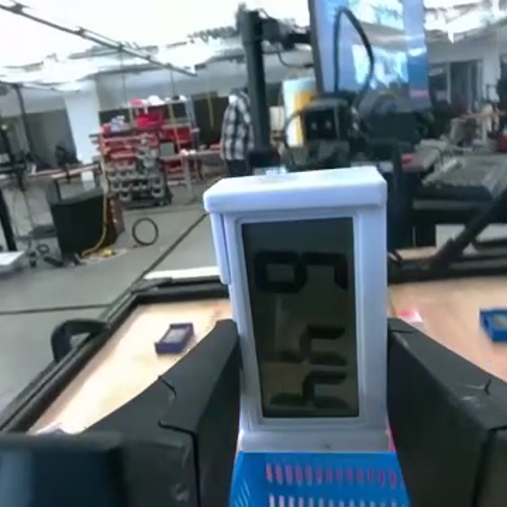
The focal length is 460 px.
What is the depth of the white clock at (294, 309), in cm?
9.7
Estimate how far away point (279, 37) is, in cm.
114.9
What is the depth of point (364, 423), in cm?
10.1
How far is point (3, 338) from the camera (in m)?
2.749
